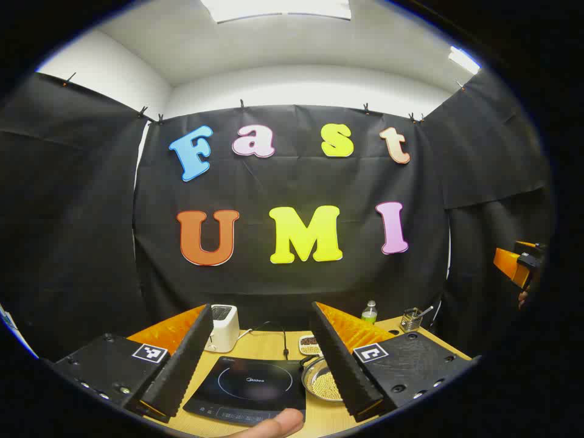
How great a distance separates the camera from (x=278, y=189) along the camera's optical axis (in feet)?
3.04

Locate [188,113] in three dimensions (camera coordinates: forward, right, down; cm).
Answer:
(99.3, -66.3, -82.4)

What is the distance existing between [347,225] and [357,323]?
84.2cm

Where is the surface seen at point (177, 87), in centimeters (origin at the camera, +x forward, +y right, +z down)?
(160.4, -137.6, -196.5)

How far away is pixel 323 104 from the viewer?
1.10 metres

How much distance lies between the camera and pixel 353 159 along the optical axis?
3.257 feet

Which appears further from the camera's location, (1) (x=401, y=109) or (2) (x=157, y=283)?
(1) (x=401, y=109)

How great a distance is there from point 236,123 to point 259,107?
0.19 metres

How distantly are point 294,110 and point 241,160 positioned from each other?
19.51 inches

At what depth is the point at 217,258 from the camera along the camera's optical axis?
0.85 m

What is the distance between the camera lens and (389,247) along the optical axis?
2.885ft

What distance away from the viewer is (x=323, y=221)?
924 mm

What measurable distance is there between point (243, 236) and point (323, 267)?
0.41 metres

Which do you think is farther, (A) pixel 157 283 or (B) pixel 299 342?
(A) pixel 157 283

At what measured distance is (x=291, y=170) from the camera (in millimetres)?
948

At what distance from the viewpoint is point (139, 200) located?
80.3cm

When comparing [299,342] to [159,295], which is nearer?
[299,342]
